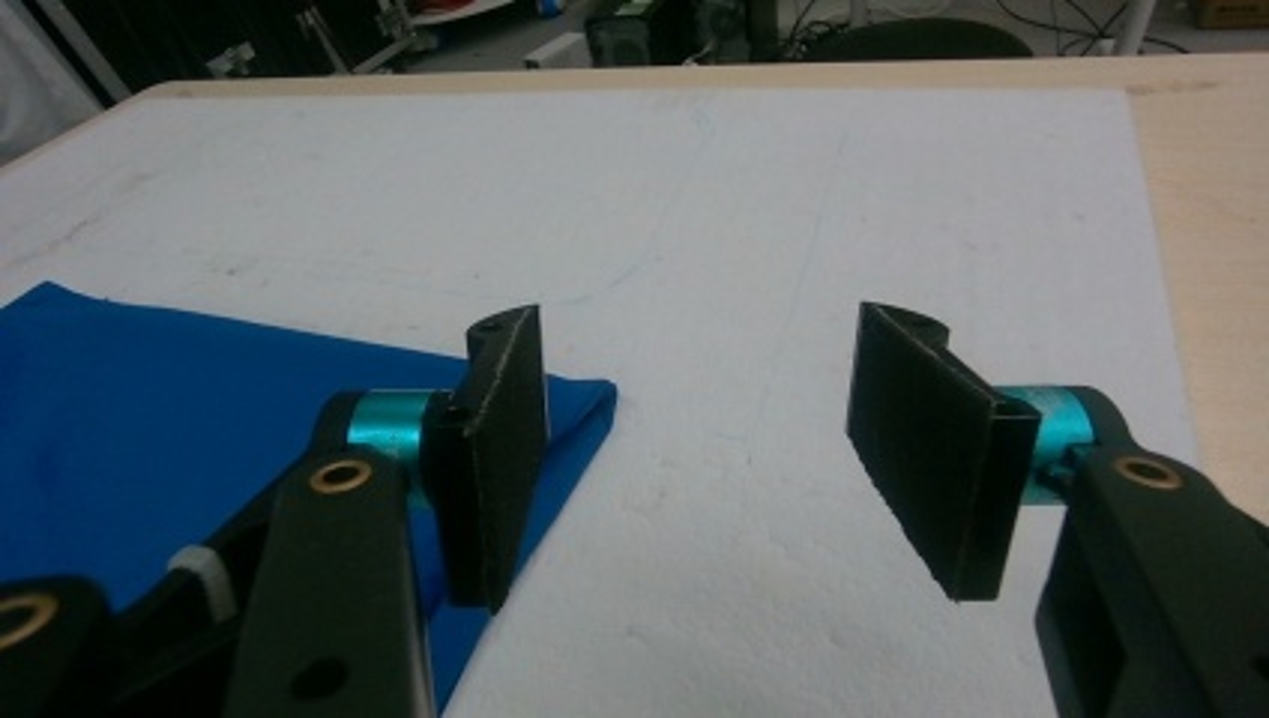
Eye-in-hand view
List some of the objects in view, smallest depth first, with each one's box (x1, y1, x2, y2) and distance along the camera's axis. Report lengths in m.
blue cloth: [0, 284, 617, 706]; 0.268 m
black chair: [802, 18, 1033, 63]; 0.930 m

